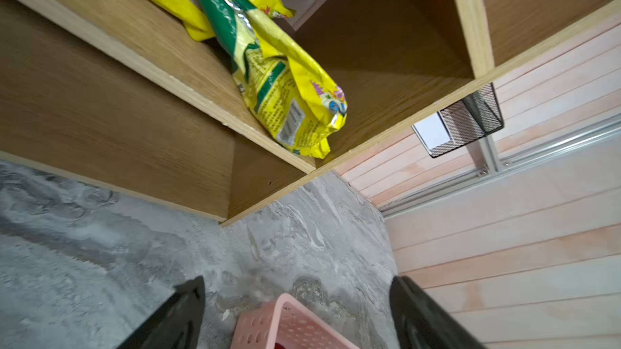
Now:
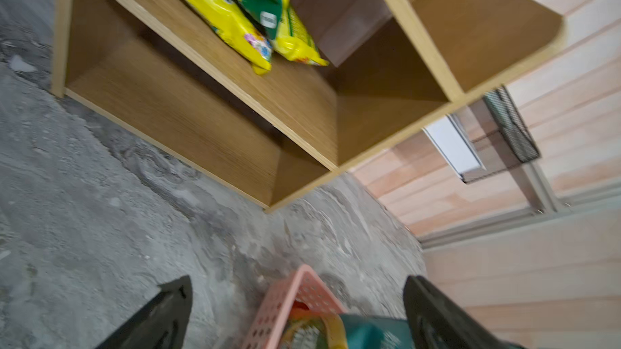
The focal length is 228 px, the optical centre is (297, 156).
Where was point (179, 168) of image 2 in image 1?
[78, 193]
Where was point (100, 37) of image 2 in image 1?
out of view
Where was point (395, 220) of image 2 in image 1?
[359, 195]
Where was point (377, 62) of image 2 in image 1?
[353, 24]
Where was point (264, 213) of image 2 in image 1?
[221, 226]
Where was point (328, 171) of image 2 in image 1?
[303, 174]
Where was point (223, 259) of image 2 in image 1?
hidden
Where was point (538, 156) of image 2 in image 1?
[502, 127]
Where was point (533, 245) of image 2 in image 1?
[478, 203]
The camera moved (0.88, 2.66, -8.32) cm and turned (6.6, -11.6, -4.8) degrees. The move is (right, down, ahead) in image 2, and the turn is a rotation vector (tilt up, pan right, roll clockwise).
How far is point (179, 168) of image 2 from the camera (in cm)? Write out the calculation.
Same point in image 1: (78, 193)
Lens distortion: small
Corrected for the turn = (78, 193) rotated by (-6.6, 11.6, 4.8) degrees = (147, 198)
Parallax in x = 147 − 179 = -32 px
Pixels from centre = 147 − 297 = -150 px
Depth = (focal length × move right − pixels from centre × move ahead) / parallax = (228 × 0.88 − (-150) × (-8.32)) / (-32) = (200.64 − 1248) / (-32) = -1047.36 / (-32) = 32.7 cm
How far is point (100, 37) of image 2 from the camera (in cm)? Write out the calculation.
Same point in image 1: out of view, so can't triangulate
Depth by eye ≈ 26.4 cm
